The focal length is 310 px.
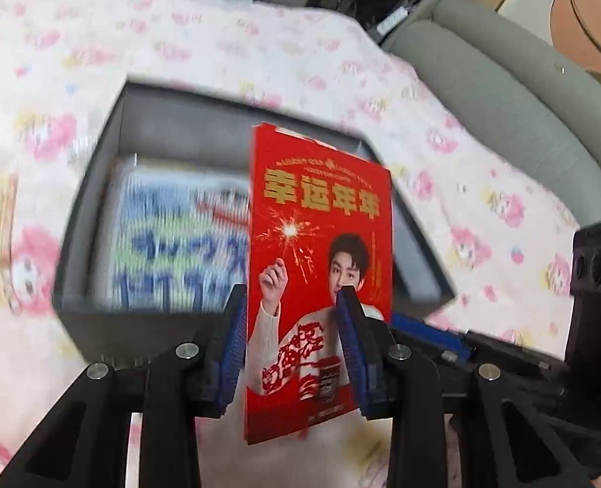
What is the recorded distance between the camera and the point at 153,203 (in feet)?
0.813

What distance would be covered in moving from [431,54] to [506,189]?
2.659 ft

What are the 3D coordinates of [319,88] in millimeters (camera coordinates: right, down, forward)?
(47, -358, 636)

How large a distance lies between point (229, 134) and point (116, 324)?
0.824 ft

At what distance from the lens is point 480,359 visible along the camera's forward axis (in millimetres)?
153

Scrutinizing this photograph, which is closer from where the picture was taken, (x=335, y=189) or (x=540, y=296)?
(x=335, y=189)

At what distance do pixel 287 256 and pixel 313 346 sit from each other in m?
0.042

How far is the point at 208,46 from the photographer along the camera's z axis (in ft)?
1.760

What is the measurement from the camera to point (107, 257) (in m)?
0.201

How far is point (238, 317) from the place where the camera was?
4.04 inches

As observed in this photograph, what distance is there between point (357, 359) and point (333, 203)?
0.076m

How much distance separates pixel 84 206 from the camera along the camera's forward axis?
0.519 feet

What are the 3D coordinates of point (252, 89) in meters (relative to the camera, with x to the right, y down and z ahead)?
(-0.088, -0.283, 0.504)

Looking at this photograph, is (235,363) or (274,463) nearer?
(235,363)

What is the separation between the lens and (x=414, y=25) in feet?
3.468

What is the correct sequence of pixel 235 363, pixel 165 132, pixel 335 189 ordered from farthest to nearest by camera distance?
pixel 165 132, pixel 335 189, pixel 235 363

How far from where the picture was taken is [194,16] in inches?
23.63

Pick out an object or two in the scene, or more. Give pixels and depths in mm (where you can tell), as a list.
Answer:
- cartoon booklet [173, 240]: 237 mm
- black box [96, 320]: 124 mm
- pink cartoon-print blanket [21, 56]
- red envelope [318, 250]: 133 mm
